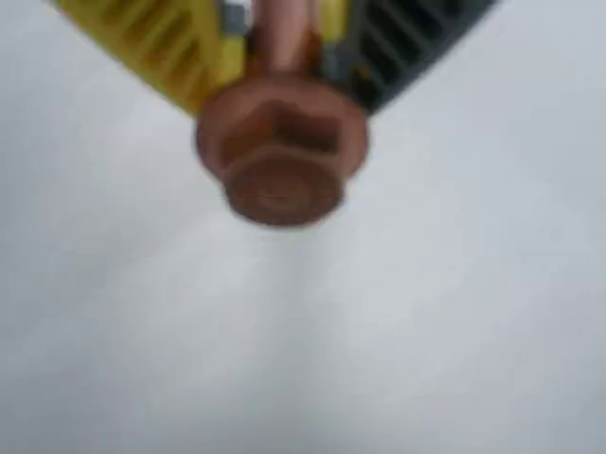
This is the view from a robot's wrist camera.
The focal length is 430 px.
What's the camera's distance to the surface at (83, 132) in inches? -> 6.3in.
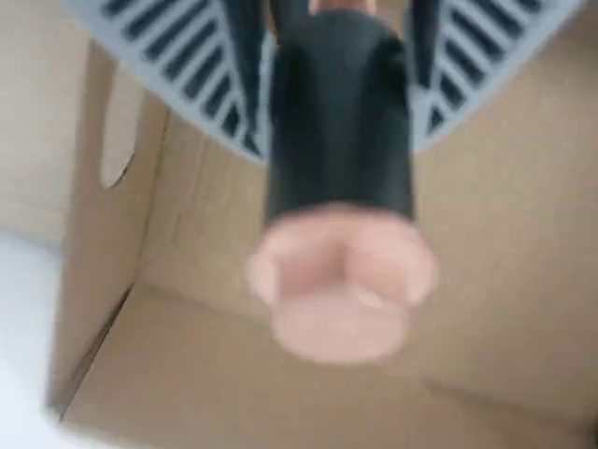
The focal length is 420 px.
What's the camera's distance to the surface at (496, 266) in inches? -> 9.9in.
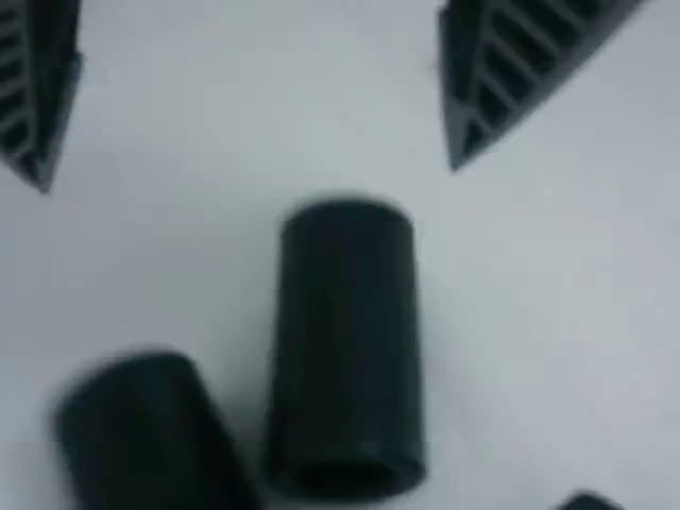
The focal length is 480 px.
What's the camera's distance to the surface at (157, 253) in inches? -> 5.9in.
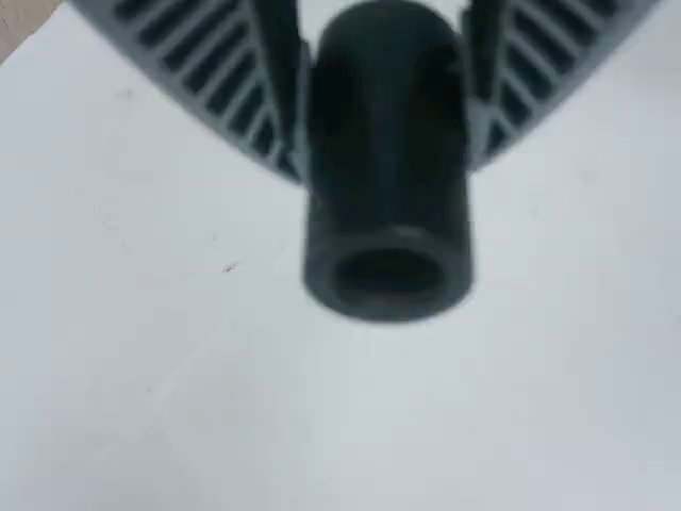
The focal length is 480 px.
What's the camera's distance to the surface at (288, 458) in inches? -> 9.7in.
